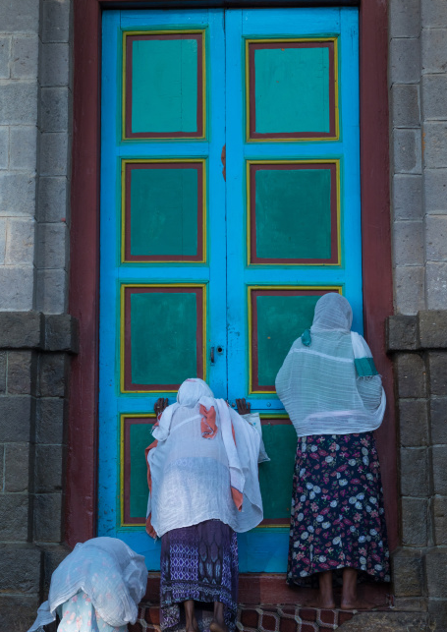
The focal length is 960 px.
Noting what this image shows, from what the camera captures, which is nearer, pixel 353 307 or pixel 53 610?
pixel 53 610

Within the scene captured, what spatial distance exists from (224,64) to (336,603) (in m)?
3.53

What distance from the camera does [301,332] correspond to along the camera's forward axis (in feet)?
20.3

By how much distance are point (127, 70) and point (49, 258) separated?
1437 mm

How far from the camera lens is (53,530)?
5742mm

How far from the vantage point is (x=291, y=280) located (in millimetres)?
6231

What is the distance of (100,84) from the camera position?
6469 mm

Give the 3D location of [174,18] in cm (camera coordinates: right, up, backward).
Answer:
(-33, 201, -654)

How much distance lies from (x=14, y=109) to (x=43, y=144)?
285mm

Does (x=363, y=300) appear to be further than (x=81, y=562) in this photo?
Yes

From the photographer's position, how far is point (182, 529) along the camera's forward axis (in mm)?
5341

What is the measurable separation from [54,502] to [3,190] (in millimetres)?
1942

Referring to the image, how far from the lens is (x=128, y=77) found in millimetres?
6499

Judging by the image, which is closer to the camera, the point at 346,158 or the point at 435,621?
the point at 435,621

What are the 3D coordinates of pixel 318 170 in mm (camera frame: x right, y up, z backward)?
(625, 954, -6353)

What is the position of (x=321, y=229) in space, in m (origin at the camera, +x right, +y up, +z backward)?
(0.64, 0.56, -6.29)

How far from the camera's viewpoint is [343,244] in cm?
627

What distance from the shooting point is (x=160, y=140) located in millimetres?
6401

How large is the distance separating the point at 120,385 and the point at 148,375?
0.19 metres

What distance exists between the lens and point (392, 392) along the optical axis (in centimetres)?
597

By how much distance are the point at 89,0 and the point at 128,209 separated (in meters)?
1.44
